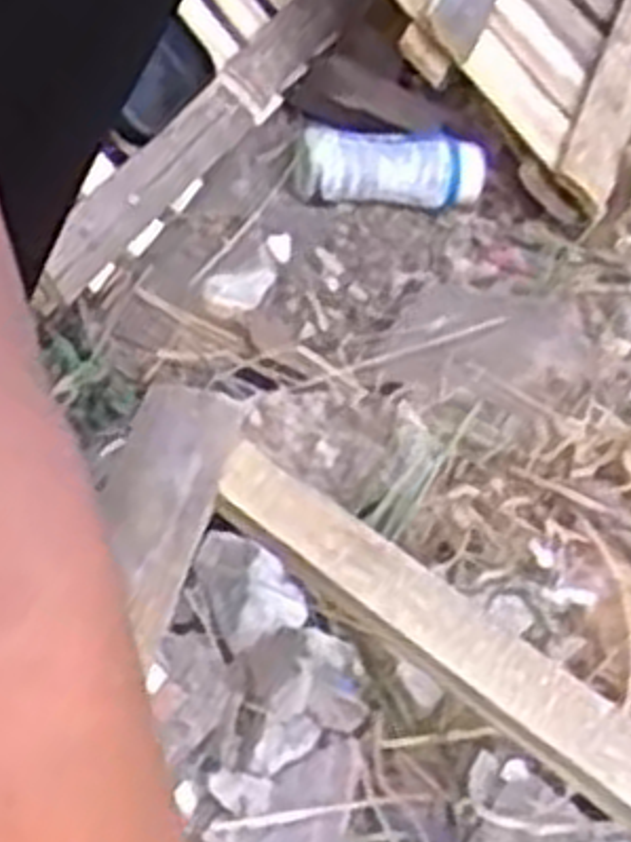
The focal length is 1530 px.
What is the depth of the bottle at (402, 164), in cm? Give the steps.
Edges: (293, 163), (487, 175)
True span ≈ 9.7 cm
Span in pixels = √((487 − 293)² + (175 − 163)²) = 194 px
Depth = focal length × true span / span in pixels = 1530 × 9.7 / 194 = 76.5 cm
